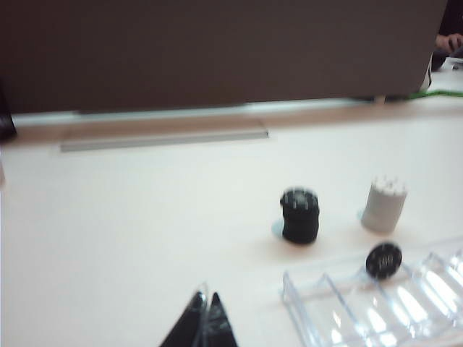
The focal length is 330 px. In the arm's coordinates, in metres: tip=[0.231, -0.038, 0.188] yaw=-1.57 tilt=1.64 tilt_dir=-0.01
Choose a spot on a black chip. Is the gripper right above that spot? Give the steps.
Black chip: at (383, 263)
Spot straight below the gripper: below the picture
Gap right in the picture ≈ 0.142 m
Gap up in the picture ≈ 0.179 m
Picture right, in the arm's axes = (cos(yaw), sin(yaw)) = (cos(-1.57), sin(-1.57)) = (0.001, -1.000)
Picture up, in the arm's axes = (-sin(yaw), cos(yaw)) = (1.000, 0.001)
Move = gap right × picture right + gap up × picture up = 0.142 × (0.001, -1.000) + 0.179 × (1.000, 0.001) = (0.179, -0.142) m
Target = tip + move = (0.231, -0.038) + (0.179, -0.142) = (0.410, -0.180) m
Length of the move = √(0.179² + (-0.142)²) = 0.228 m
Lined up (within 0.02 m)? 0.228 ≥ 0.02, so no
